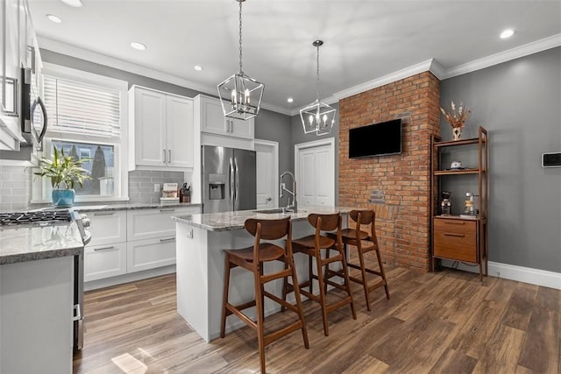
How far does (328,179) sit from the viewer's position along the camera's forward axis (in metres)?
5.11

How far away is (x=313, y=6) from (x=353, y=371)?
9.76ft

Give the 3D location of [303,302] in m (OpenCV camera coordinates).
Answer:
(0.23, 1.16, 2.59)

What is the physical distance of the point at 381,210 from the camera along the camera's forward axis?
13.2 ft

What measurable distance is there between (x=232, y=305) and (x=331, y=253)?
4.55 feet

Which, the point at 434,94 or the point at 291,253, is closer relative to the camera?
the point at 291,253

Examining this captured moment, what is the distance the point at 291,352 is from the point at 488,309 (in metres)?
1.98

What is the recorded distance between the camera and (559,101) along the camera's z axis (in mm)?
2922

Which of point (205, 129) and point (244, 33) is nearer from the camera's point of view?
point (244, 33)

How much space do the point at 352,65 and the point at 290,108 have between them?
84.4 inches

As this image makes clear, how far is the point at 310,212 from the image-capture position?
2.60 metres

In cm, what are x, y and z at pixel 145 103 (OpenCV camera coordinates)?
(-180, -111, 347)

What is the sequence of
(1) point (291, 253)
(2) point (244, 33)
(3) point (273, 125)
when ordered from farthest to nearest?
1. (3) point (273, 125)
2. (2) point (244, 33)
3. (1) point (291, 253)

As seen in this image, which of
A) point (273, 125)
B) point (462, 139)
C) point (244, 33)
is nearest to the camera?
point (244, 33)

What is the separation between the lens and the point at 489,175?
3.37 metres

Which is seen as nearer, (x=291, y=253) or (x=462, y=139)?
(x=291, y=253)

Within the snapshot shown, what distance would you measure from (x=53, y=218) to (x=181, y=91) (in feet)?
9.69

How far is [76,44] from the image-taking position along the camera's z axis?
3.07 m

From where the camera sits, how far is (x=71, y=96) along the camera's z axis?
127 inches

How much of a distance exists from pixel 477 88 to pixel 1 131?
468 centimetres

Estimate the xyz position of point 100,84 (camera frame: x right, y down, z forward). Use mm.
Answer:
(-2359, -1343, 3395)

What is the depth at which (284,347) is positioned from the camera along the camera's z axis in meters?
1.88

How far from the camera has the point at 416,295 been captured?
2.77 metres
